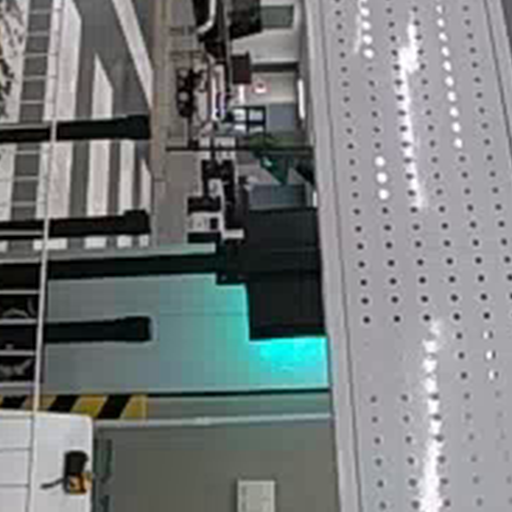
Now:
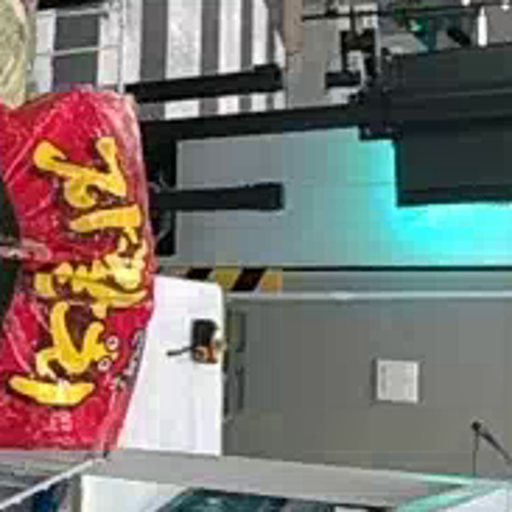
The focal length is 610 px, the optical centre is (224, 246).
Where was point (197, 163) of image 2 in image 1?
[72, 299]
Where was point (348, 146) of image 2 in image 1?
[207, 284]
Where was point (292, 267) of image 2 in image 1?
[157, 392]
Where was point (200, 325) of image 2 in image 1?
[72, 457]
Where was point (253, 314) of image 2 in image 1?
[118, 441]
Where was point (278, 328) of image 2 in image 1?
[142, 454]
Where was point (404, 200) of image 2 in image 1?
[255, 334]
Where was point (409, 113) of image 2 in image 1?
[258, 264]
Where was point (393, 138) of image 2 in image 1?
[244, 283]
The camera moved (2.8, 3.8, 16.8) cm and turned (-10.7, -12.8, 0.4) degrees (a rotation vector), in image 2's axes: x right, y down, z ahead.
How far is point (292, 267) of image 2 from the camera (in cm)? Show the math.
Match in image 1: (157, 392)
Lens distortion: small
With the camera's turn undone = (157, 392) rotated by (10.7, 12.8, -0.4) degrees = (295, 275)
Disparity in y = 275 - 267 = 8 px, too small to triangulate
Estimated depth ≈ 200.2 cm
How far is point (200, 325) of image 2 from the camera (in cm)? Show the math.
Match in image 1: (72, 457)
Lens distortion: small
With the camera's turn undone = (72, 457) rotated by (10.7, 12.8, -0.4) degrees = (216, 332)
Disparity in x = 216 - 200 = 16 px
Pixels from centre = 216 - 224 = -8 px
Depth = (focal length * move right - pixels from centre * move ahead) / disparity = (610 * 2.8 - (-8) * 16.8) / 16 = (1708 - (-134.4)) / 16 = 1842.4 / 16 = 115.2 cm
